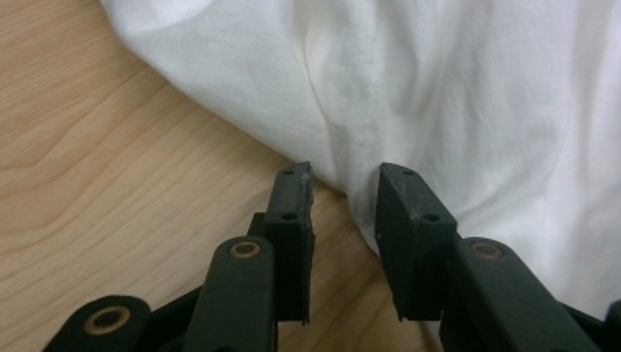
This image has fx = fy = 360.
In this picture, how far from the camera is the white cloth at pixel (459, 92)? It's about 10.7 cm away.
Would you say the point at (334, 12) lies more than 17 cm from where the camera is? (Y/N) N
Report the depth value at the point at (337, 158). It's roughly 10.3 cm from the lens.
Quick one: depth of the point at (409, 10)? It's 11.6 cm away.
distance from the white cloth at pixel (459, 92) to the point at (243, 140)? Approximately 6.7 cm.
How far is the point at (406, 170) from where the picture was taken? About 9.4 cm.
